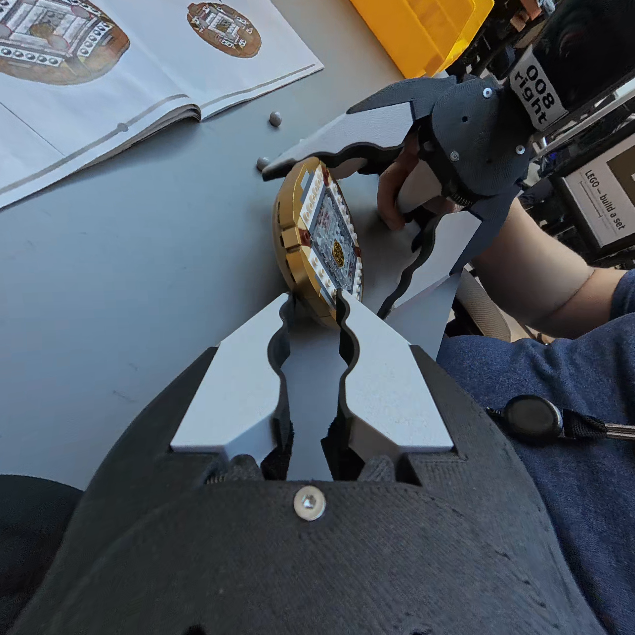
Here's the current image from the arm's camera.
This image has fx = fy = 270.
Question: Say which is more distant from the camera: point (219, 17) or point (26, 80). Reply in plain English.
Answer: My answer is point (219, 17).

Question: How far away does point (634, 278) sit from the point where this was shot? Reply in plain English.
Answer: 294 millimeters or so.

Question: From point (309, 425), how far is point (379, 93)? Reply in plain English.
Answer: That's roughly 211 millimeters.

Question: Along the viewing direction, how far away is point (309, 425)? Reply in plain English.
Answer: Roughly 164 millimeters from the viewpoint.

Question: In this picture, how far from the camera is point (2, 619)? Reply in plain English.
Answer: It's about 76 millimeters away.

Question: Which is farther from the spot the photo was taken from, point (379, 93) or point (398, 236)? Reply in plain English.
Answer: Point (398, 236) is the farther one.

